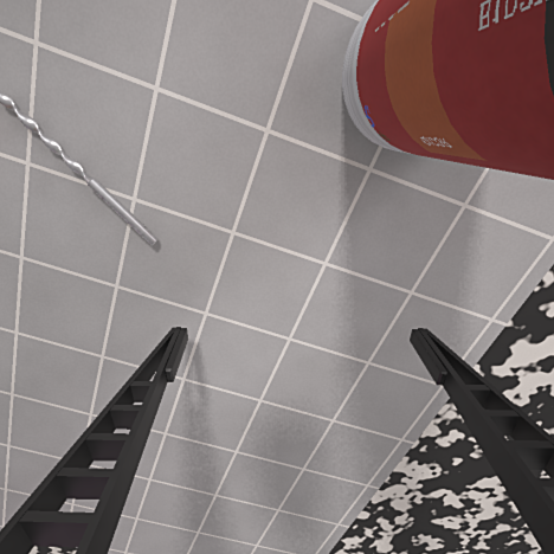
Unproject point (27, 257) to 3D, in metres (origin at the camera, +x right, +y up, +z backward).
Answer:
(-0.087, 0.007, -0.105)

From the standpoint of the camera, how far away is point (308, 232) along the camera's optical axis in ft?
0.348

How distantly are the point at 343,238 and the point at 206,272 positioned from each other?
0.049 m

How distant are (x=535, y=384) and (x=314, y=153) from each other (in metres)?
0.131

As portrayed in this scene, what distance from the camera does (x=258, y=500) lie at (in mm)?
167

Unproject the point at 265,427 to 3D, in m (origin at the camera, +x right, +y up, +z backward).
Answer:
(-0.006, -0.066, -0.145)

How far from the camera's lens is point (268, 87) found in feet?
0.285

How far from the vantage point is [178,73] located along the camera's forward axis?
0.084 metres

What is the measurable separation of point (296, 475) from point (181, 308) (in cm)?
10.3

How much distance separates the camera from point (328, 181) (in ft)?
0.325

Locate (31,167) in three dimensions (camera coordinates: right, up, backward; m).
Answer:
(-0.077, 0.034, -0.093)

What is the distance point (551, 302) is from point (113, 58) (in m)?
0.165

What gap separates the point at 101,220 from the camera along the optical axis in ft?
0.331

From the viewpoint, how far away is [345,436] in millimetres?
149

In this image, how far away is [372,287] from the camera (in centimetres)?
11.6

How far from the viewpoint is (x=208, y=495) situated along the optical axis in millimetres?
164
